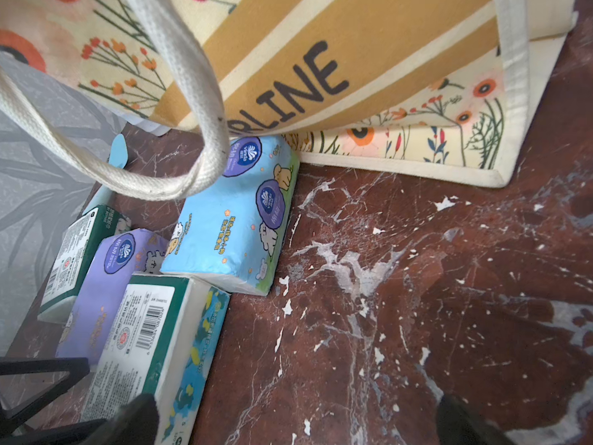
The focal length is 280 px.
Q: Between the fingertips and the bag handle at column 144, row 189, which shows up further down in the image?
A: the fingertips
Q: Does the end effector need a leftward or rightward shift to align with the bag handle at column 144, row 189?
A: left
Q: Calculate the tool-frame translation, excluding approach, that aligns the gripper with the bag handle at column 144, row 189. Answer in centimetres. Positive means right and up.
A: -9.6, 3.7
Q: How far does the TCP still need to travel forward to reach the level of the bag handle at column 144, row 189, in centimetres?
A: 11.1
